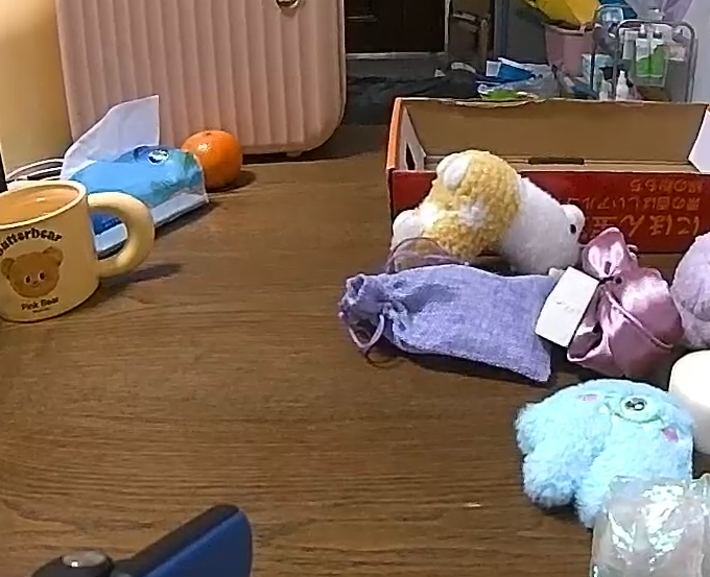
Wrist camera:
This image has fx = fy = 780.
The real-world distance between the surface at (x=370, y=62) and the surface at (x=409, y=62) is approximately 26 centimetres.
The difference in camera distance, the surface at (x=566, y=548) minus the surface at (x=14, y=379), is -16 centimetres.
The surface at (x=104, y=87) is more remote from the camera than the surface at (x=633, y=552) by 52 centimetres.
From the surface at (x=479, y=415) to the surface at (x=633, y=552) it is 16 centimetres.
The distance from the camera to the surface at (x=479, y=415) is 42 centimetres.
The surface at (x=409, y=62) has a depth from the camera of 488 centimetres.
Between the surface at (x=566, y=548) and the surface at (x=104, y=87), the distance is 68 centimetres.
